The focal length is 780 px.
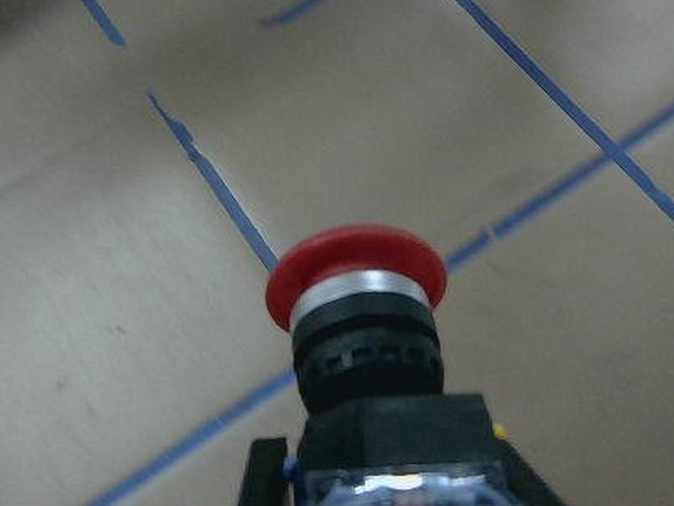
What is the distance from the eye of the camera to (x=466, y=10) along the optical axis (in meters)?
0.591

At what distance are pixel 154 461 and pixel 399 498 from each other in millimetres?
398

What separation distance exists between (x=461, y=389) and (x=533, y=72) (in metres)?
0.239

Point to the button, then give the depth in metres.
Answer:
[356,279], 0.188 metres

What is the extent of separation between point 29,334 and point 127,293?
73 mm

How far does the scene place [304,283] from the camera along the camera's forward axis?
7.69 inches

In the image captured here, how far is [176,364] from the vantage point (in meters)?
0.520

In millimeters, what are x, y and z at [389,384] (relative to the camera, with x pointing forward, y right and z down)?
(165, 11, 28)

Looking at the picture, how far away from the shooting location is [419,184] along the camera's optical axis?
54.6 cm

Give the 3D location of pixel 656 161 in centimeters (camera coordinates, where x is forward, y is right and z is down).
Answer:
(53.4, 22.0, -6.3)

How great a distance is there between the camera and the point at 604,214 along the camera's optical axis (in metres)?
0.525

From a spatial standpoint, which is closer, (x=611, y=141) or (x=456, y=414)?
(x=456, y=414)

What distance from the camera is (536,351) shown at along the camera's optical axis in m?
0.499

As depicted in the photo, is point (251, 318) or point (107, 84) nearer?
point (251, 318)

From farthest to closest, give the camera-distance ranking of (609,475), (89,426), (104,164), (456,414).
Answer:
(104,164) > (89,426) > (609,475) > (456,414)

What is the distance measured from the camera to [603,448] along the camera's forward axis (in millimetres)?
477

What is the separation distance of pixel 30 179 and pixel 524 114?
1.209 feet

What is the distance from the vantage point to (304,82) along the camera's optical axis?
583 mm
